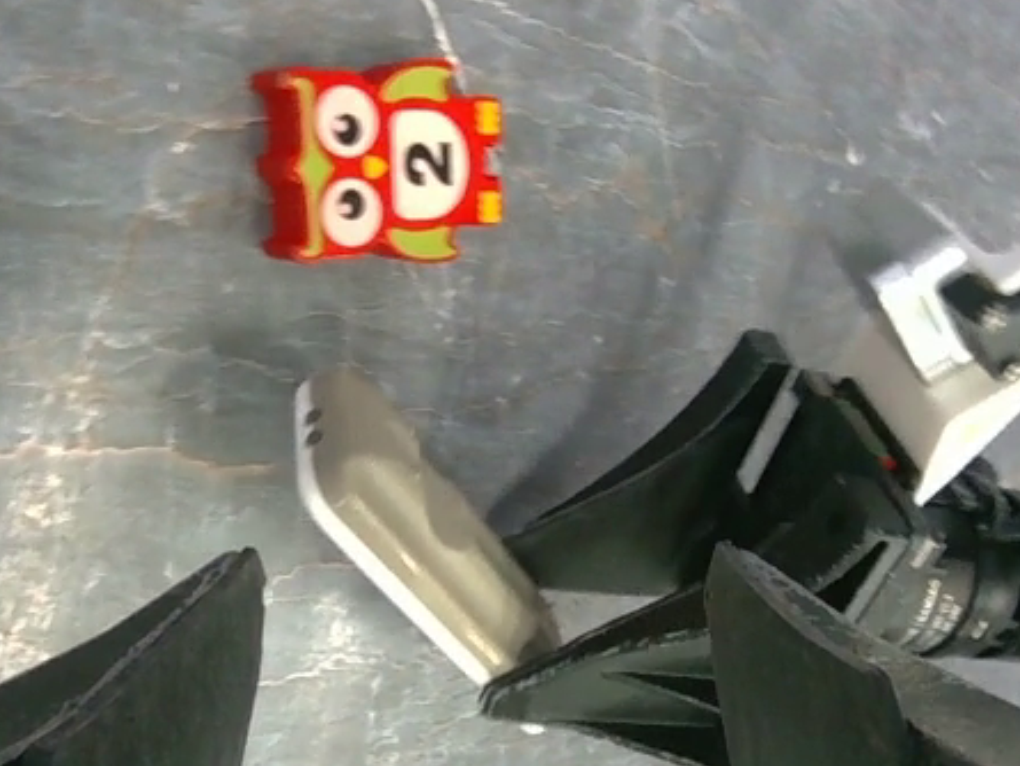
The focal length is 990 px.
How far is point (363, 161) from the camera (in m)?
0.260
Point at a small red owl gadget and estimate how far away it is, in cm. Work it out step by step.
Pixel: (379, 161)
Edge pixels: (259, 172), (494, 156)
Apparent span = sqrt((494 - 259)**2 + (172 - 156)**2) = 236 px
Actual span ~ 6.8 cm
Distance = focal length * actual span / apparent span = 990 * 6.8 / 236 = 28.5 cm
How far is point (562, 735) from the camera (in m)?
0.391
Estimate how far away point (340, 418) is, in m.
0.240
